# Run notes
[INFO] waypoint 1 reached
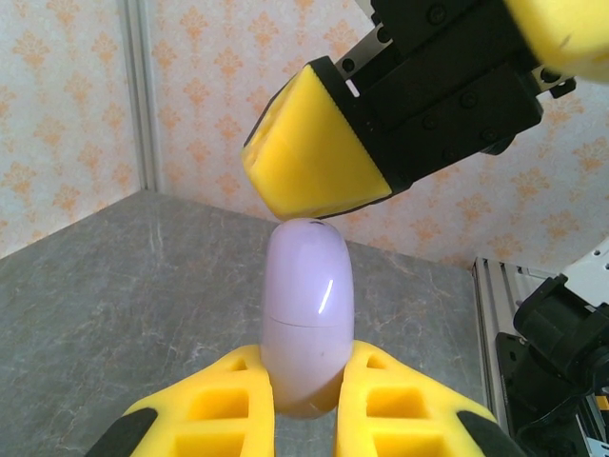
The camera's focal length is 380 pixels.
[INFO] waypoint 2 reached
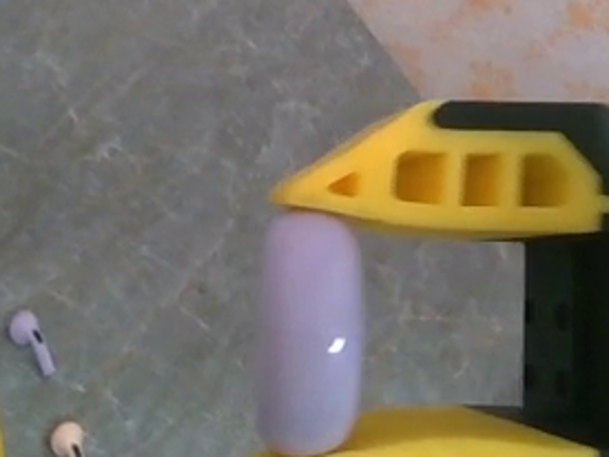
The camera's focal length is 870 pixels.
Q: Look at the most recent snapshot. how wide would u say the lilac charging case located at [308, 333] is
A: Around 1.9 centimetres.
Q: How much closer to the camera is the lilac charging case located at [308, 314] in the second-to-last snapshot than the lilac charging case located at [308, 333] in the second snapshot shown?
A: 8.3 centimetres.
